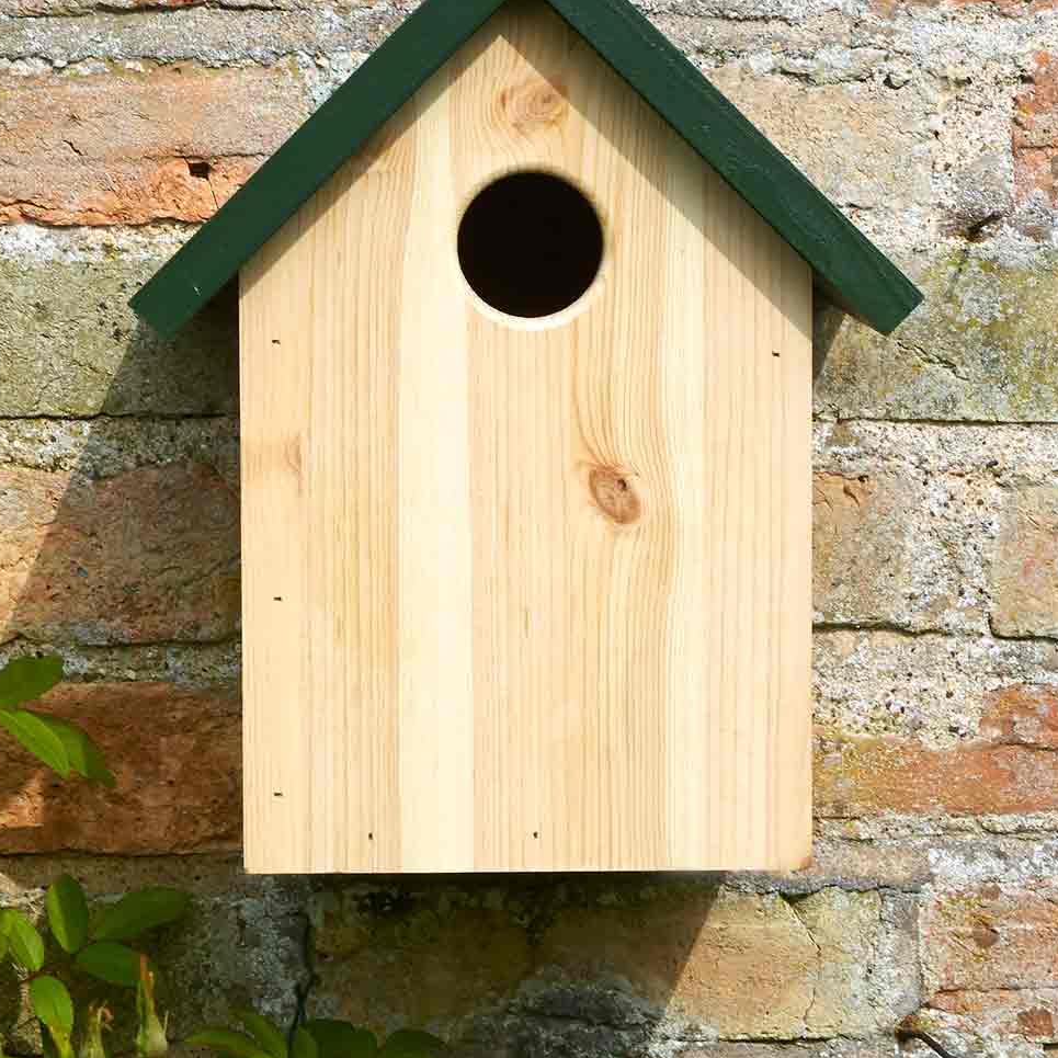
<question>the camera and the weathered brick at x=628, y=963 less than 2 meters apart? Write 1 for yes and 0 for no.</question>
<answer>1</answer>
<question>I'm wondering how far the weathered brick at x=628, y=963 is from the birdhouse at x=527, y=443.</question>
<answer>~0.239 meters</answer>
<question>the depth at the birdhouse at x=527, y=443?</question>
<answer>~0.886 meters</answer>
<question>I want to know how far the spot at x=134, y=580 is from the camera.</question>
<answer>~1.021 meters</answer>
<question>How far are the spot at x=459, y=319 and the spot at x=134, y=580 from each other?</question>
<answer>~0.203 meters</answer>
<question>depth from camera for the spot at x=459, y=319</question>
<answer>~0.887 meters</answer>
<question>Find the depth of the spot at x=468, y=744.</question>
<answer>~0.888 meters</answer>
